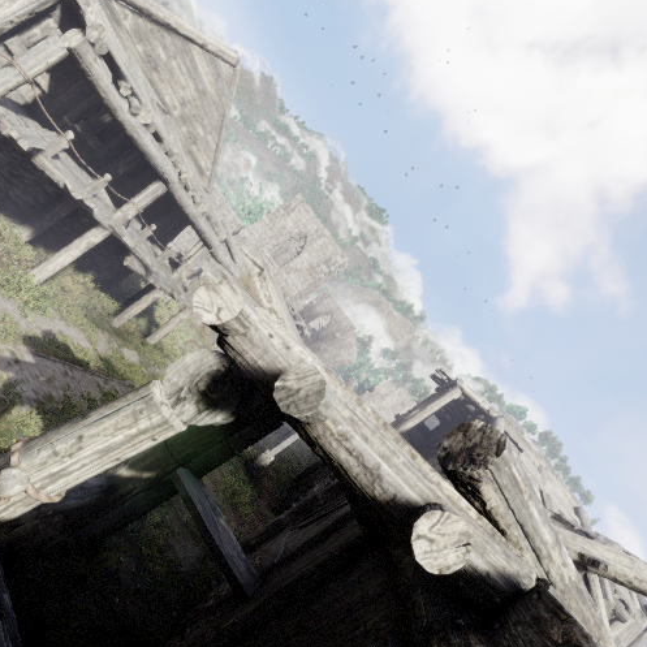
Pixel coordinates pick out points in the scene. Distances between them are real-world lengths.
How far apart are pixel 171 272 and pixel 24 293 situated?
263 inches

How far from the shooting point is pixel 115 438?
282 cm

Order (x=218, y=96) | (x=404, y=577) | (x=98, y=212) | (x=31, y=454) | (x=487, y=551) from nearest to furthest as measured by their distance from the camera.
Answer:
(x=487, y=551) → (x=31, y=454) → (x=404, y=577) → (x=98, y=212) → (x=218, y=96)

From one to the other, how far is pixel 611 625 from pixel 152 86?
2400 cm

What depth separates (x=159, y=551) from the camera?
932cm

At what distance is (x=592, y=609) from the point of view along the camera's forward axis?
130 inches

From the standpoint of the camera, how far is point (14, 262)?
11.0 metres

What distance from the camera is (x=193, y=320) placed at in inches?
1093

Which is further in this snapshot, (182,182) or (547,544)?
(182,182)

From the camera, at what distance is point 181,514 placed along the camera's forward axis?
37.8 feet

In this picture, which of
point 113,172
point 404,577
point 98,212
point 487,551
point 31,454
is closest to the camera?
point 487,551

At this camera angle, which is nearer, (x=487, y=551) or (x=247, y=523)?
(x=487, y=551)

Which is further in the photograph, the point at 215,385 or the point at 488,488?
the point at 215,385

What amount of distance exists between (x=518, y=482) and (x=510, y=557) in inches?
16.8

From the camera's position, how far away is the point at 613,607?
13.2 m

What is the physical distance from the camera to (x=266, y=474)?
22.4m

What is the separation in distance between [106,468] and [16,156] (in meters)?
11.8

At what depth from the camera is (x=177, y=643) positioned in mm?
6207

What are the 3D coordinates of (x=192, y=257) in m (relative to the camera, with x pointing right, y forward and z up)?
(-5.19, 15.97, 2.64)

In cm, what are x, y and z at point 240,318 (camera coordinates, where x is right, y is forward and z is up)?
(-54, 266, 4)

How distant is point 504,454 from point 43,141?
1137cm

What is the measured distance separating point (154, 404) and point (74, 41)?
920 centimetres

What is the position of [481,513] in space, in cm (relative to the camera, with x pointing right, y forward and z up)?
(102, 287, -123)
